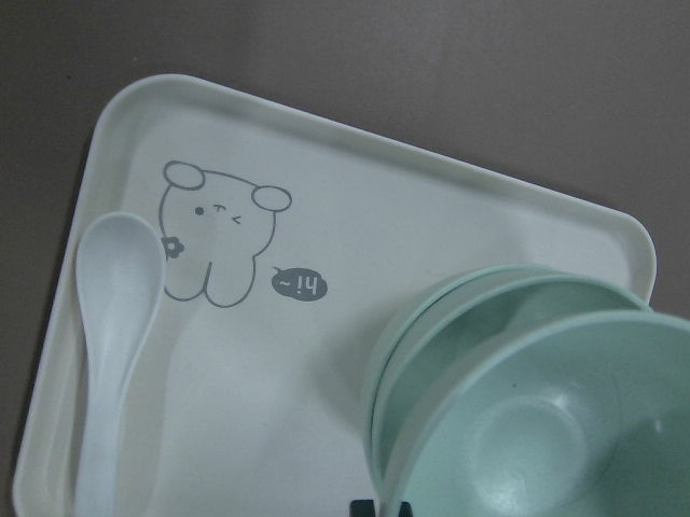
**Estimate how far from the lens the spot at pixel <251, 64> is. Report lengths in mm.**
233

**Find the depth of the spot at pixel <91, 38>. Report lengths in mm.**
214

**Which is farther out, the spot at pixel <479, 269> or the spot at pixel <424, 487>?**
spot at pixel <479, 269>

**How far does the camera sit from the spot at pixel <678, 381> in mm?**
181

